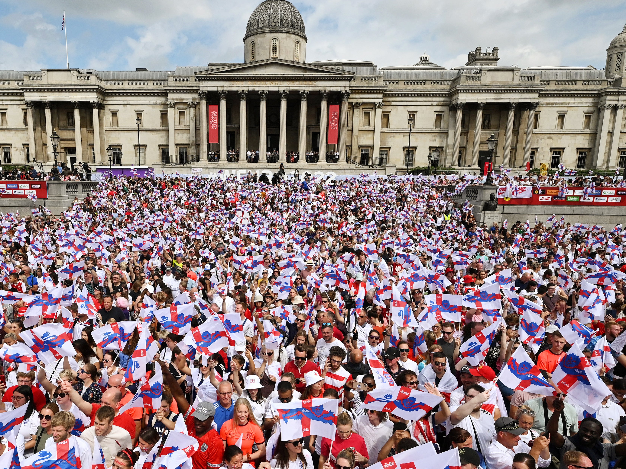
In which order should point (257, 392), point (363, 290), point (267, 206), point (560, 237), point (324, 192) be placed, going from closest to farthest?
point (257, 392), point (363, 290), point (560, 237), point (267, 206), point (324, 192)

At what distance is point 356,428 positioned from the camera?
5618 mm

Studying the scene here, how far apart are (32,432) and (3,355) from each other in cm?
243

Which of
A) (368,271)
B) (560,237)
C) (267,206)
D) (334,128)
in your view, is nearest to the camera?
(368,271)

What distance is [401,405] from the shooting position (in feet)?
17.7

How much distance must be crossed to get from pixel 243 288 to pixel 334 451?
6.49 meters

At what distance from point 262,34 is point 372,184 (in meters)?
38.5

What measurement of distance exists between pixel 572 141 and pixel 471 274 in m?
62.2

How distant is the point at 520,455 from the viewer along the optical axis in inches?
173

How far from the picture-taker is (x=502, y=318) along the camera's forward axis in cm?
1018

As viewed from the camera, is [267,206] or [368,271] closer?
[368,271]

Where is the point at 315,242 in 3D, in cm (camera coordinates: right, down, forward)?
(3, 31, 1738)

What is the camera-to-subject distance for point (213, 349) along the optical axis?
7.30 meters

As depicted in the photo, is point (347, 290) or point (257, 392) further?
point (347, 290)

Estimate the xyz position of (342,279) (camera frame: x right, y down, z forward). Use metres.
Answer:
(0.67, 1.12, 11.97)

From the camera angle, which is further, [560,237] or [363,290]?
[560,237]

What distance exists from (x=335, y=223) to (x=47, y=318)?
15.2 m

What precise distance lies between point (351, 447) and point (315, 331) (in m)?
4.14

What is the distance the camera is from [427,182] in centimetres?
4063

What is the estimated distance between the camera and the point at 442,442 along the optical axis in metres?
6.01

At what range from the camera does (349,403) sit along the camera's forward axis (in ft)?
21.2

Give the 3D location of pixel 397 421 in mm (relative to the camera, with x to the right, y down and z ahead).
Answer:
(940, 2142, 5612)

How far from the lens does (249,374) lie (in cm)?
682
